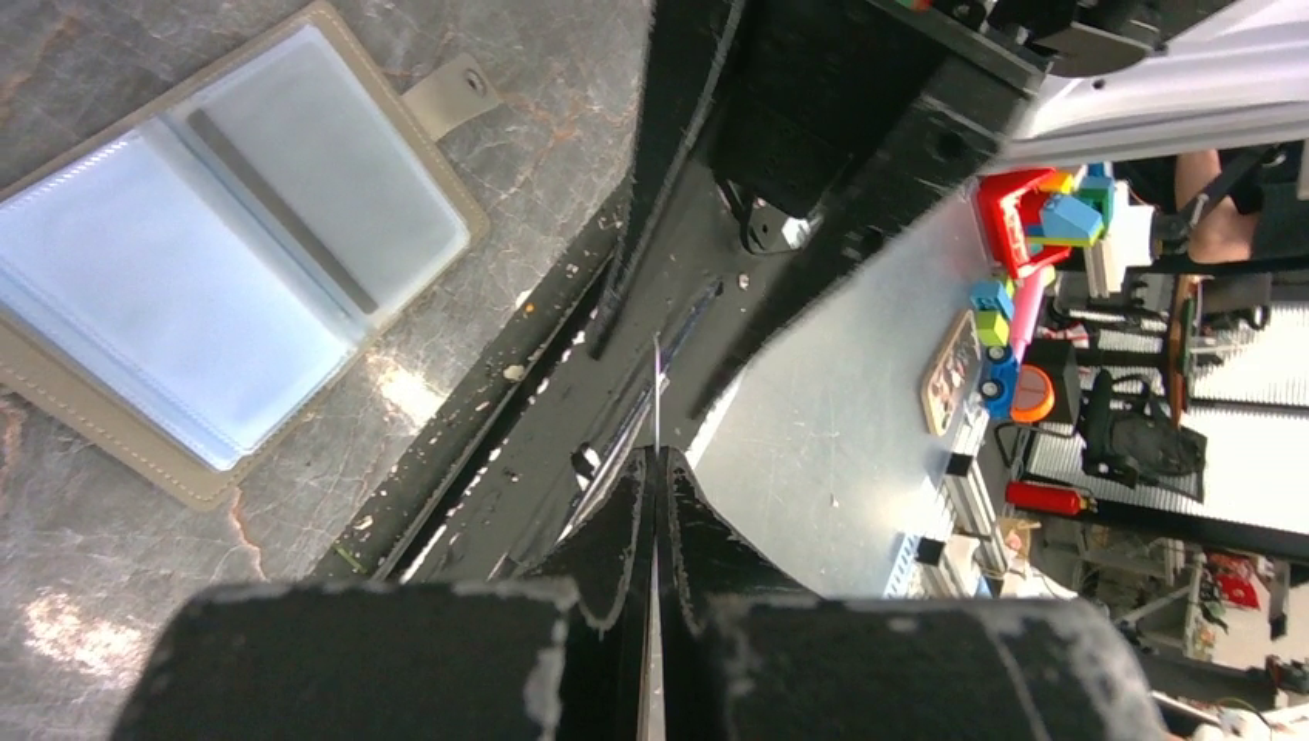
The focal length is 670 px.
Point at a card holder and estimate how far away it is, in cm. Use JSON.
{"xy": [201, 263], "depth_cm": 21.5}
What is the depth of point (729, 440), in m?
0.449
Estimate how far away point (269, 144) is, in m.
0.228
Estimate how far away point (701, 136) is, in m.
0.170
